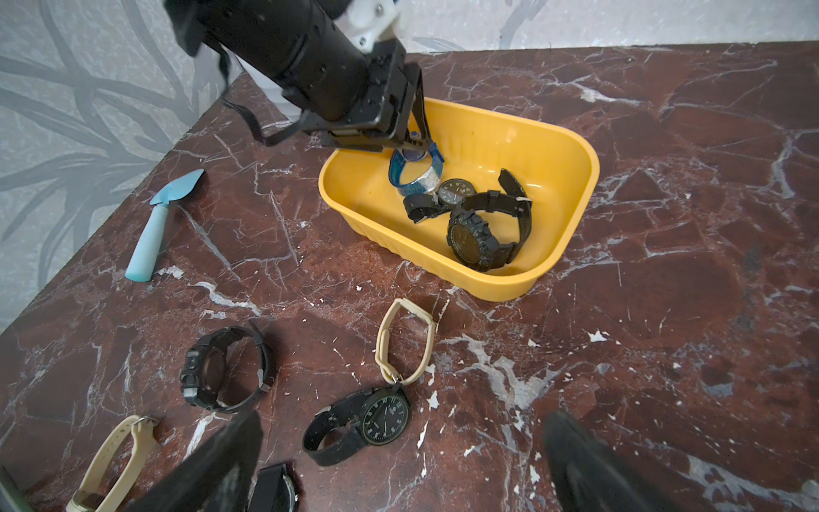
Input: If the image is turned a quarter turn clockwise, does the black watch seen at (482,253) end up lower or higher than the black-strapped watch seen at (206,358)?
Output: Lower.
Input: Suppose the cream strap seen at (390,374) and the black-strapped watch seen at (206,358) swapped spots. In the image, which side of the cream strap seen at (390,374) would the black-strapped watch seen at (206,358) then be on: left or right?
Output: Right.
